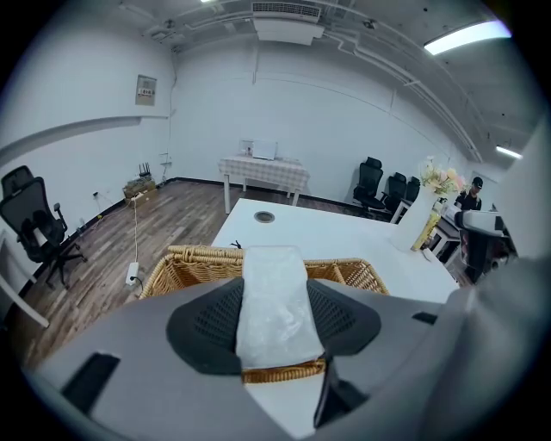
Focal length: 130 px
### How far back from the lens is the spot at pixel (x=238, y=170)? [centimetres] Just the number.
141.6

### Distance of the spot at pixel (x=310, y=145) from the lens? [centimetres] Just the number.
210.5

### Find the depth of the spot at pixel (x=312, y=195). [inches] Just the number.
100.7

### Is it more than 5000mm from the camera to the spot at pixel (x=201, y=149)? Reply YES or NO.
NO

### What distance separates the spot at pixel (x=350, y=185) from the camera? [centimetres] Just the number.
237.9

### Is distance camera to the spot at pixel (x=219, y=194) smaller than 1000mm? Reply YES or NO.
NO

